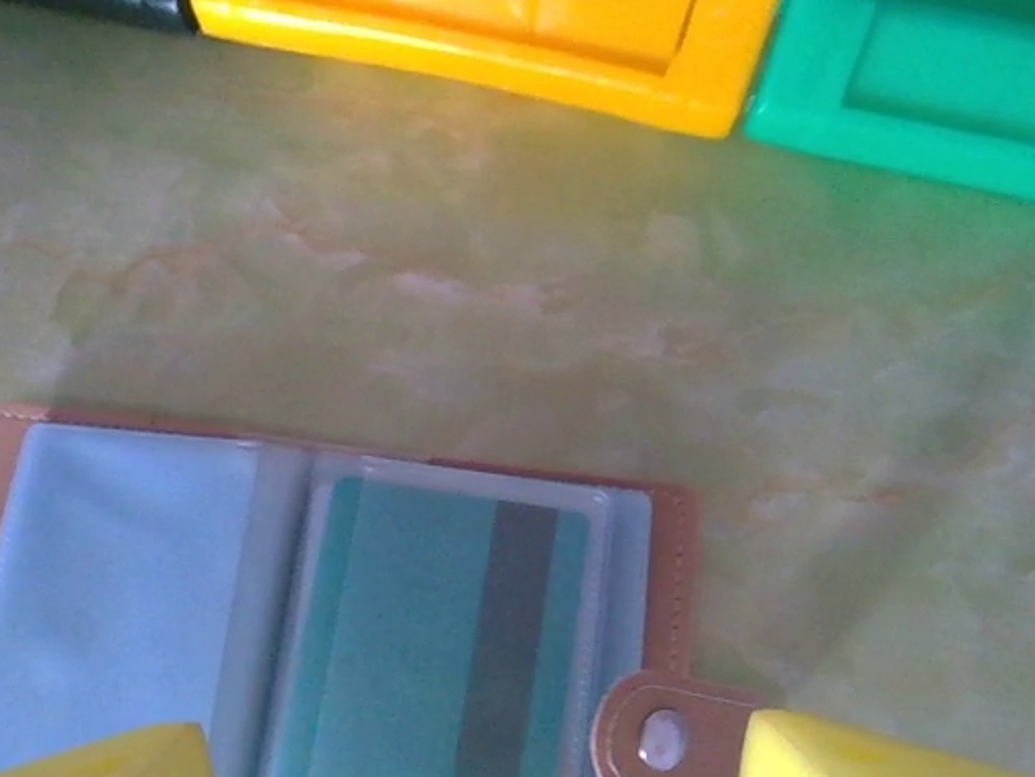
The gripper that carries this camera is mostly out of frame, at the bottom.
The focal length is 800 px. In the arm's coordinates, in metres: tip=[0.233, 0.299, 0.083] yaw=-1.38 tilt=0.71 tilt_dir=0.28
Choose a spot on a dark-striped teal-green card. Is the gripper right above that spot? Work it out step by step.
Dark-striped teal-green card: pixel (417, 710)
Where the gripper would land: (502, 721)
Gap right in the picture ≈ -0.017 m
Gap up in the picture ≈ 0.002 m
Picture right, in the arm's axes = (cos(yaw), sin(yaw)) = (cos(-1.38), sin(-1.38)) = (0.190, -0.982)
Picture up, in the arm's axes = (-sin(yaw), cos(yaw)) = (0.982, 0.190)
Move = gap right × picture right + gap up × picture up = -0.017 × (0.190, -0.982) + 0.002 × (0.982, 0.190) = (-0.001, 0.017) m
Goal = tip + move = (0.233, 0.299) + (-0.001, 0.017) = (0.232, 0.316) m
Distance to move = √((-0.001)² + 0.017²) = 0.017 m
Lined up (within 0.02 m)? 0.017 < 0.02, so yes
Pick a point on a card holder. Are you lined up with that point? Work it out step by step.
Card holder: pixel (112, 568)
Where the gripper would land: (502, 721)
Gap right in the picture ≈ -0.079 m
Gap up in the picture ≈ 0.032 m
Picture right, in the arm's axes = (cos(yaw), sin(yaw)) = (cos(-1.38), sin(-1.38)) = (0.190, -0.982)
Picture up, in the arm's axes = (-sin(yaw), cos(yaw)) = (0.982, 0.190)
Move = gap right × picture right + gap up × picture up = -0.079 × (0.190, -0.982) + 0.032 × (0.982, 0.190) = (0.016, 0.084) m
Goal = tip + move = (0.233, 0.299) + (0.016, 0.084) = (0.249, 0.383) m
Distance to move = √(0.016² + 0.084²) = 0.086 m
Lined up (within 0.02 m)? 0.086 ≥ 0.02, so no
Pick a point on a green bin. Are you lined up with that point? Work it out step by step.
Green bin: pixel (946, 60)
Where the gripper would land: (502, 721)
Gap right in the picture ≈ 0.088 m
Gap up in the picture ≈ 0.117 m
Picture right, in the arm's axes = (cos(yaw), sin(yaw)) = (cos(-1.38), sin(-1.38)) = (0.190, -0.982)
Picture up, in the arm's axes = (-sin(yaw), cos(yaw)) = (0.982, 0.190)
Move = gap right × picture right + gap up × picture up = 0.088 × (0.190, -0.982) + 0.117 × (0.982, 0.190) = (0.132, -0.064) m
Goal = tip + move = (0.233, 0.299) + (0.132, -0.064) = (0.365, 0.235) m
Distance to move = √(0.132² + (-0.064)²) = 0.147 m
Lined up (within 0.02 m)? 0.147 ≥ 0.02, so no
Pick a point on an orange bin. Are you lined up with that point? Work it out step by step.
Orange bin: pixel (478, 19)
Where the gripper would land: (502, 721)
Gap right in the picture ≈ 0.000 m
Gap up in the picture ≈ 0.138 m
Picture right, in the arm's axes = (cos(yaw), sin(yaw)) = (cos(-1.38), sin(-1.38)) = (0.190, -0.982)
Picture up, in the arm's axes = (-sin(yaw), cos(yaw)) = (0.982, 0.190)
Move = gap right × picture right + gap up × picture up = 0.000 × (0.190, -0.982) + 0.138 × (0.982, 0.190) = (0.136, 0.026) m
Goal = tip + move = (0.233, 0.299) + (0.136, 0.026) = (0.369, 0.325) m
Distance to move = √(0.136² + 0.026²) = 0.138 m
Lined up (within 0.02 m)? 0.138 ≥ 0.02, so no
